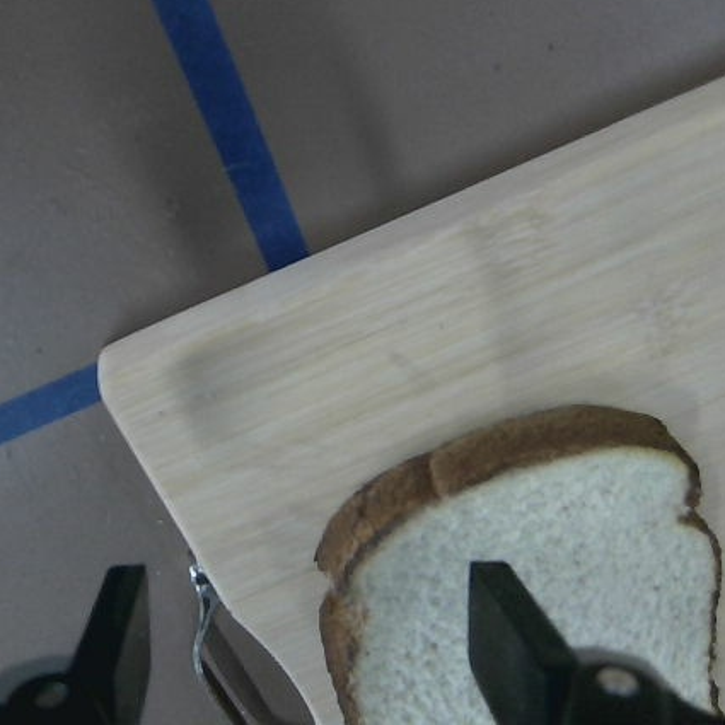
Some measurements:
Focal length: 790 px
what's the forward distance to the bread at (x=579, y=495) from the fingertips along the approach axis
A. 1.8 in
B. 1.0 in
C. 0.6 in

B.

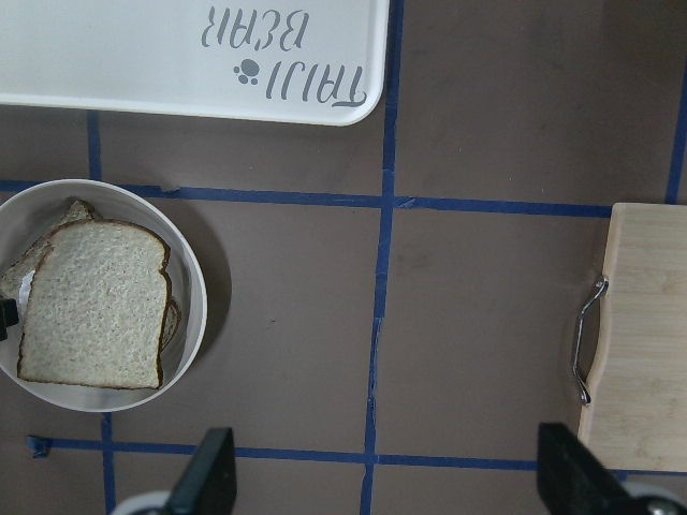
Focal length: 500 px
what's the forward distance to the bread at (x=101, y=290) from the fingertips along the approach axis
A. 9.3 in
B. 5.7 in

A.

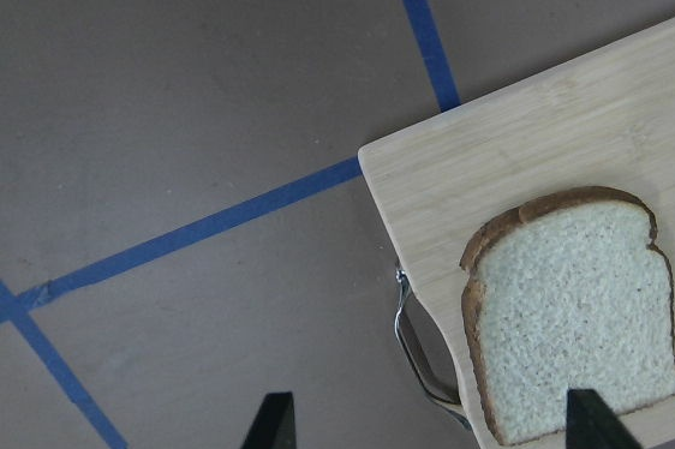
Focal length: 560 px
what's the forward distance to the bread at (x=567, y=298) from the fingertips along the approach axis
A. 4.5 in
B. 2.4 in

A.

